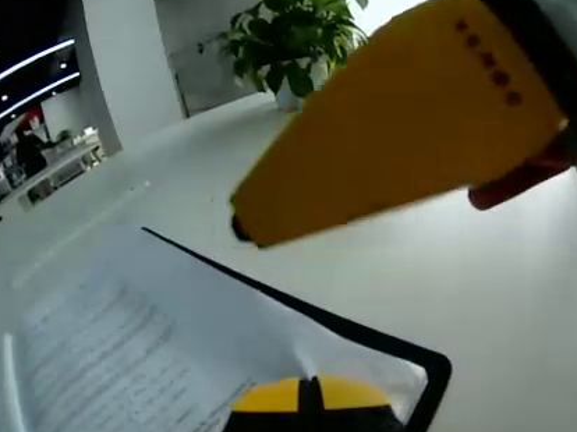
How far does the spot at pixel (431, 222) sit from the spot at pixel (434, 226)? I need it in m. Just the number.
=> 0.005
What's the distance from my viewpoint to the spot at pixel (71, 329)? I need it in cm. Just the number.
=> 16.6
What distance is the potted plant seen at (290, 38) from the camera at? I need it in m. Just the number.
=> 0.538
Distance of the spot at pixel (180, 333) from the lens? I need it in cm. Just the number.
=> 15.0
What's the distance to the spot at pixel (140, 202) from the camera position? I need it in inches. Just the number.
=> 14.9
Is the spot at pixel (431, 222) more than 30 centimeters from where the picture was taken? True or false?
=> False
